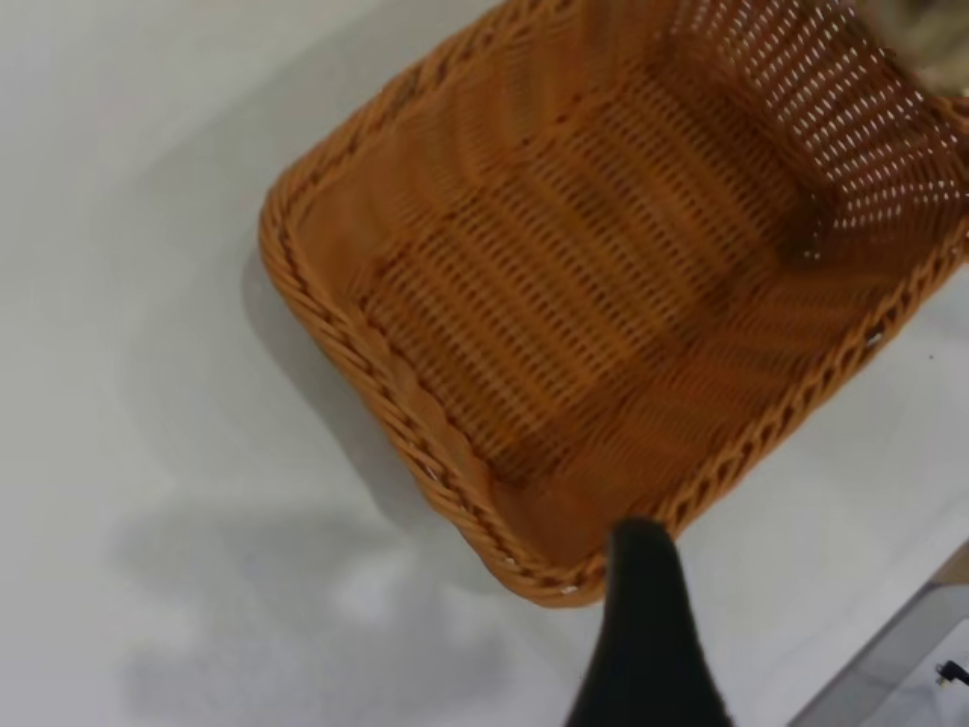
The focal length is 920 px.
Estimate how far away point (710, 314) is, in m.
0.459
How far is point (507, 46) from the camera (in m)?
0.381
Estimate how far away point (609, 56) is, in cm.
44.6
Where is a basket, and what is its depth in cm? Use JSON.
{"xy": [610, 238], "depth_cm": 45.2}
